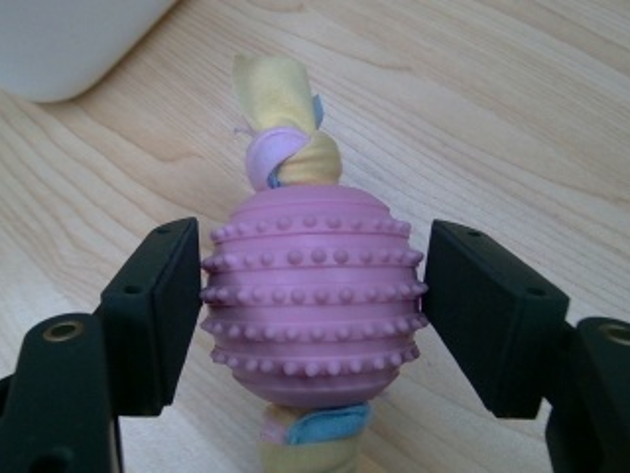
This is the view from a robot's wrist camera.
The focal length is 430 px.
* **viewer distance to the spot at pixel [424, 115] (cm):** 19.8
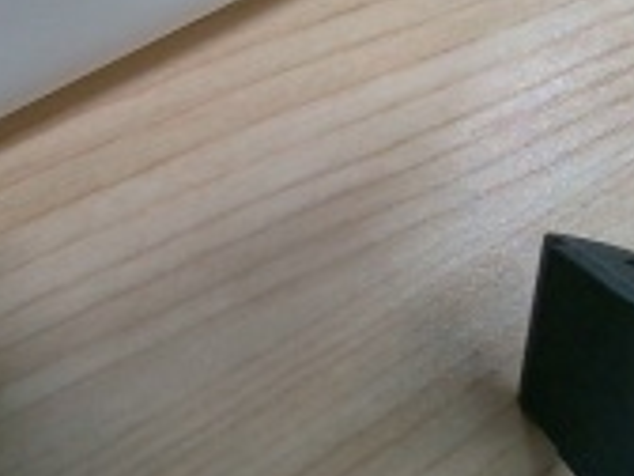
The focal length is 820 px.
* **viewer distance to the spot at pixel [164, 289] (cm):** 10.7
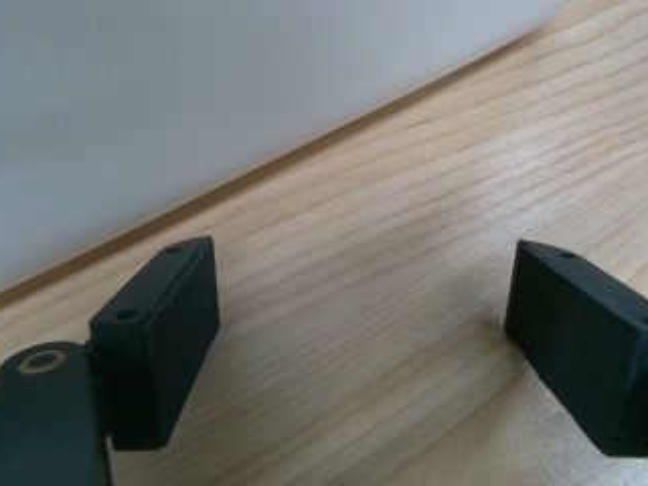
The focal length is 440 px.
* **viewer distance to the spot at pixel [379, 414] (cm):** 9.3
